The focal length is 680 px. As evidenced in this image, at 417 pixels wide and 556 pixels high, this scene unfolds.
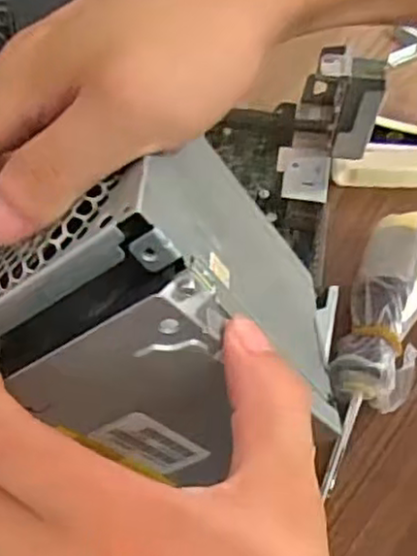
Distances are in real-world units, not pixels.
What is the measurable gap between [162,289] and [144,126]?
48mm

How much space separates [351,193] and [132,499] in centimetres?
31.9

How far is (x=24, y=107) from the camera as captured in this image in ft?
0.728

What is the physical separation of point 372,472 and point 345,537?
36 millimetres

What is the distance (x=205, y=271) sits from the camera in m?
0.211

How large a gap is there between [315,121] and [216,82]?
217 mm

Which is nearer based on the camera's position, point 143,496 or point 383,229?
point 143,496

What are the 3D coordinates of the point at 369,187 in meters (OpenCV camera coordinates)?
(0.100, -0.055, 0.448)

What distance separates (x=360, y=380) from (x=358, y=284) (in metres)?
0.057

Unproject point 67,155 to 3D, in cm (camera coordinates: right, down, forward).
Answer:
(-4.2, -3.5, 20.3)

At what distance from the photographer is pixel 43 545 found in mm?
165

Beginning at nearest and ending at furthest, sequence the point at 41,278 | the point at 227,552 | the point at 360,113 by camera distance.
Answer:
the point at 227,552, the point at 41,278, the point at 360,113

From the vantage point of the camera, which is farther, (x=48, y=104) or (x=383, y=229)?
(x=383, y=229)

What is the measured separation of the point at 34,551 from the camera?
165 millimetres

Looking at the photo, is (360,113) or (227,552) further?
(360,113)

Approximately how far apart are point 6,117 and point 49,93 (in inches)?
0.74

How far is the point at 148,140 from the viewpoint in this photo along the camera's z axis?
20.9cm

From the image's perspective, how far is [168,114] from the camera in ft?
0.681

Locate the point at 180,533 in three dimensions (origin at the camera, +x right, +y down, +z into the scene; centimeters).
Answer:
(-0.7, 6.6, 16.8)

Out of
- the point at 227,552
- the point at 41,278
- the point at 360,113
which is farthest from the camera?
the point at 360,113

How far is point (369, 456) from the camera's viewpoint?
34.0 cm

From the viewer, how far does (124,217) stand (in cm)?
19.1

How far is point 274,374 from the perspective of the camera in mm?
188
